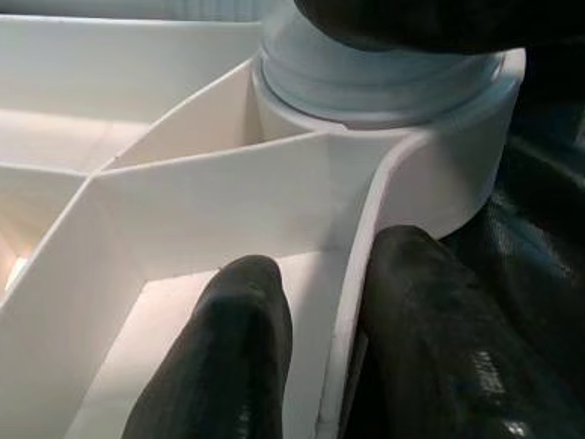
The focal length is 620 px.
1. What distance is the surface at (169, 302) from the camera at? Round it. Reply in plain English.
From the lens, the surface at (169, 302) is about 13 cm away.
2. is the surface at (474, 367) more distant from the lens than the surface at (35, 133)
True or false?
false
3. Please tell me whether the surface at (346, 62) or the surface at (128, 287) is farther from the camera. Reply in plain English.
Checking the surface at (346, 62) against the surface at (128, 287), the farther from the camera turns out to be the surface at (128, 287).
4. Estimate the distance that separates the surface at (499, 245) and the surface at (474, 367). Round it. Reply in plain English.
Measured in 3D, the distance from the surface at (499, 245) to the surface at (474, 367) is 7 cm.
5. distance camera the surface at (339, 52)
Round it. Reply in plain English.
The surface at (339, 52) sits 11 cm from the camera.
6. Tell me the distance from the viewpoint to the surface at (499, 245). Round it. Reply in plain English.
By my estimate, the surface at (499, 245) is 13 cm from the camera.
